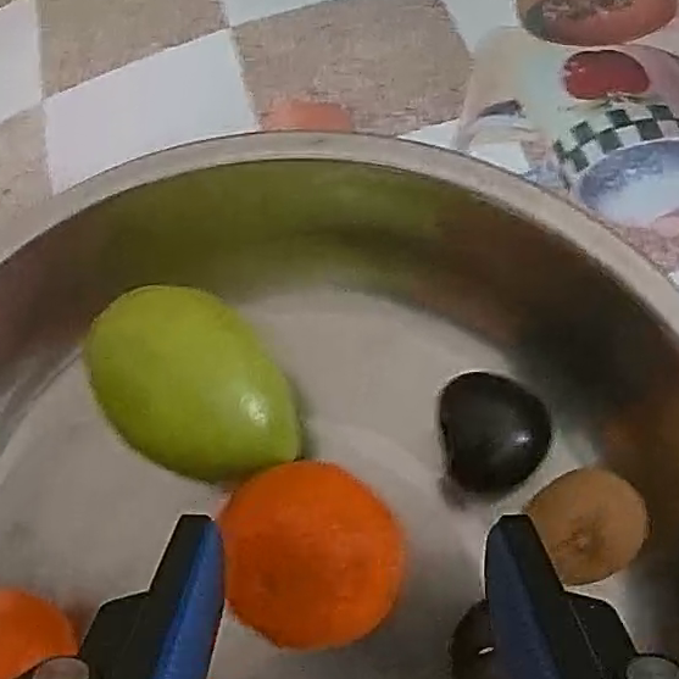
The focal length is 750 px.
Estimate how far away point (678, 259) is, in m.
0.179
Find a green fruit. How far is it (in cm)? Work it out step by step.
Pixel: (185, 383)
Edge pixels: (121, 435), (260, 341)
Apparent span = sqrt((260 - 121)^2 + (435 - 341)^2) = 168 px
Real span: about 3.8 cm
Depth = focal length * real span / apparent span = 750 * 3.8 / 168 = 17.0 cm
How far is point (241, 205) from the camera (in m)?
0.177
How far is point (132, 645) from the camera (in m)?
0.083
